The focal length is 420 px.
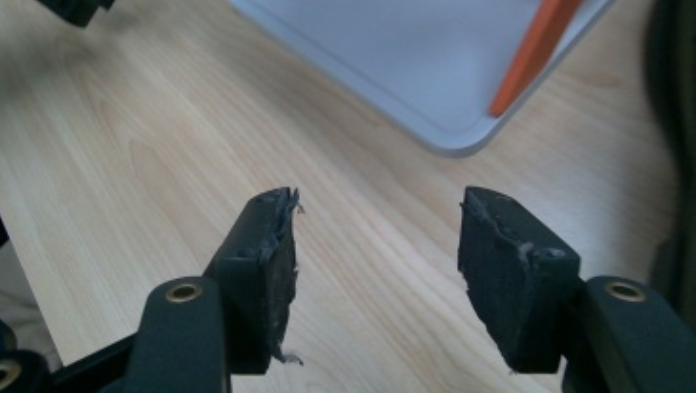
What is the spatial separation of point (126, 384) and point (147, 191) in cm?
27.1

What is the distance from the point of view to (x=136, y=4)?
37.0 centimetres

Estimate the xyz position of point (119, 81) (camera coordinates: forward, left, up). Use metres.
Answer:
(0.344, 0.192, 0.097)

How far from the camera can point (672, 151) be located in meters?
0.195

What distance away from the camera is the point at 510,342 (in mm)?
77

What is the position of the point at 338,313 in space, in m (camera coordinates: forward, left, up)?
(0.223, 0.005, -0.063)

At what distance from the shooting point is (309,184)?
25.4 cm

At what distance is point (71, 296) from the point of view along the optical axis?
0.944 ft

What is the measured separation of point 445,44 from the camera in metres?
0.244

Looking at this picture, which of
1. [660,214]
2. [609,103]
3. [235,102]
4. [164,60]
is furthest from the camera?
[164,60]

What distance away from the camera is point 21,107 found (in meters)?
0.377

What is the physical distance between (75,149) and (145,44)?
0.105m

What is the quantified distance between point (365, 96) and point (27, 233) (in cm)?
28.8

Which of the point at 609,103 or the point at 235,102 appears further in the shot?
the point at 235,102

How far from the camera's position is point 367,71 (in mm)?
256

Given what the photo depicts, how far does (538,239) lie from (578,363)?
0.83 inches

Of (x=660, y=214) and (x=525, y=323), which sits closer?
(x=525, y=323)

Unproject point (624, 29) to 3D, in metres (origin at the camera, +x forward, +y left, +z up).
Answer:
(0.222, -0.148, 0.089)

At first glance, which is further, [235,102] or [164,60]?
[164,60]

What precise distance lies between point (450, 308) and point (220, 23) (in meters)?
0.272

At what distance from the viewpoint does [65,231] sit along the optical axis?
1.014ft

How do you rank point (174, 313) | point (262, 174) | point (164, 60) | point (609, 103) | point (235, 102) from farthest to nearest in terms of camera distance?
point (164, 60), point (235, 102), point (262, 174), point (609, 103), point (174, 313)

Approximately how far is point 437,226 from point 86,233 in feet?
0.830
